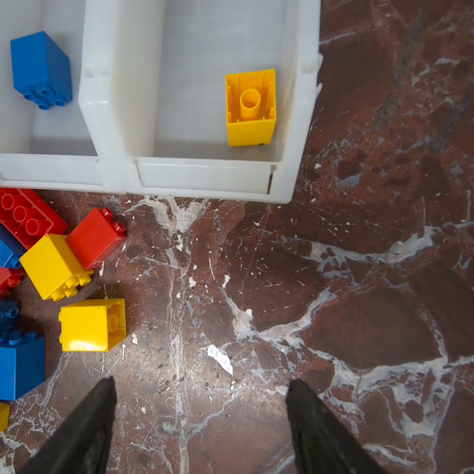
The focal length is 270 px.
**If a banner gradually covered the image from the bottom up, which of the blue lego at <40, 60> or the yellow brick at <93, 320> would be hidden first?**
the yellow brick

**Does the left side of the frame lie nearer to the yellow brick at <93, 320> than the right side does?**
yes

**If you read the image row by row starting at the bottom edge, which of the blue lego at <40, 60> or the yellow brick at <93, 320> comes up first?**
the yellow brick

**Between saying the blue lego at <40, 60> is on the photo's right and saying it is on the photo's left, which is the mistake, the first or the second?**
the first

